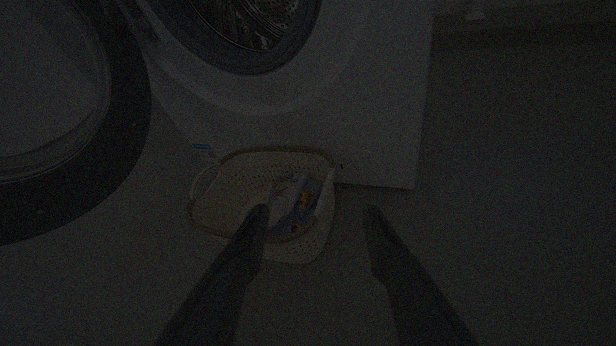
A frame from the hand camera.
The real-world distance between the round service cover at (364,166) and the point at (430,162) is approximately 18.0 centimeters.
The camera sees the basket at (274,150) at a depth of 52.4 centimeters.
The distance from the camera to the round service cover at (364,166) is 48.0 centimeters.
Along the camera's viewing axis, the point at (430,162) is 54.4 centimeters out.
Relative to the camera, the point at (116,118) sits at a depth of 41.7 centimeters.
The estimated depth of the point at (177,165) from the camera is 83.6 centimeters.
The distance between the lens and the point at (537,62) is 70.8 centimeters.
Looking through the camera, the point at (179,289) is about 49.5 centimeters away.
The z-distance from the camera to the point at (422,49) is 29.2 centimeters.
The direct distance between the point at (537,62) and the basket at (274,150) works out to 86.0 centimeters.
